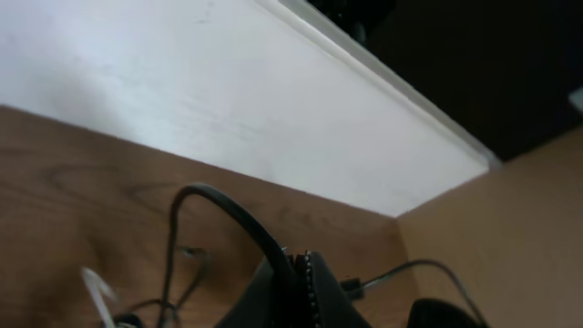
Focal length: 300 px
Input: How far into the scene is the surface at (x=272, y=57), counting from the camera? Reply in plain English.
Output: I'd say 45.7 centimetres.
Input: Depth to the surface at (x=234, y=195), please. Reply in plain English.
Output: The depth is 65.5 centimetres.
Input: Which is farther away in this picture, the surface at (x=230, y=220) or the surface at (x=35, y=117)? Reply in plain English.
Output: The surface at (x=230, y=220), it's more distant.
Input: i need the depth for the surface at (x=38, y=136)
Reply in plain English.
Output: About 45.6 centimetres.
